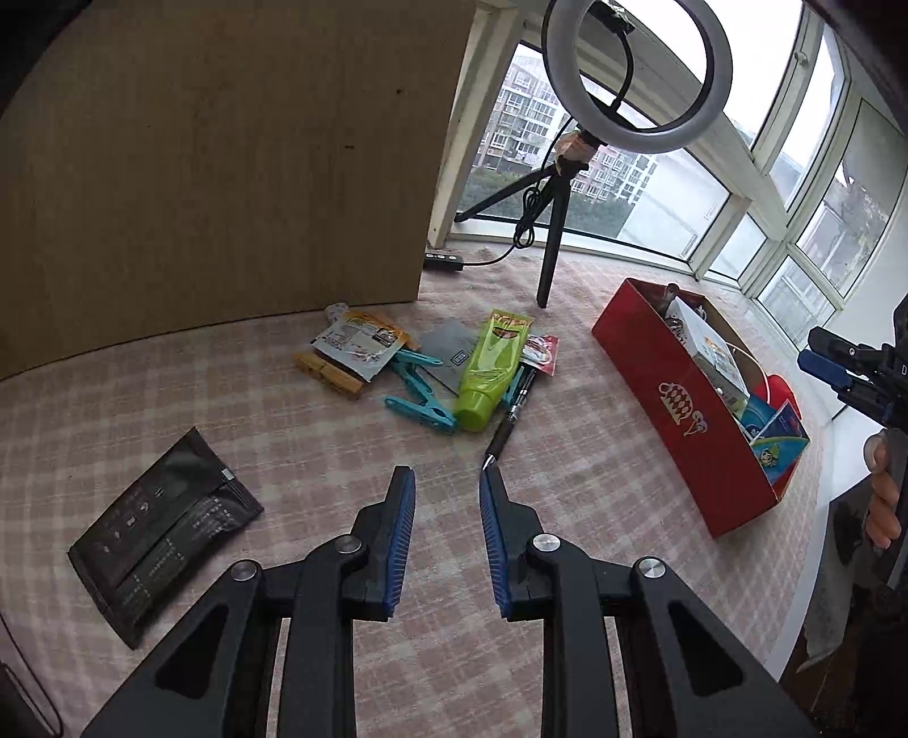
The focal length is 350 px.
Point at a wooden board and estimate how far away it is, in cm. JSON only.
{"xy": [200, 162], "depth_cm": 16.9}
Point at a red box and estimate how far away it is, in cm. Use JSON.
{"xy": [710, 452], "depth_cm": 26.9}
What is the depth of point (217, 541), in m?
0.158
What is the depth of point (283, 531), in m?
0.183
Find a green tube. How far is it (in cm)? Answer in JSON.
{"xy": [490, 370], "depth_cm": 28.6}
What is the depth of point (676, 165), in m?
0.520
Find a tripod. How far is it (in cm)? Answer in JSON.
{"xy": [562, 170], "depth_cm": 32.9}
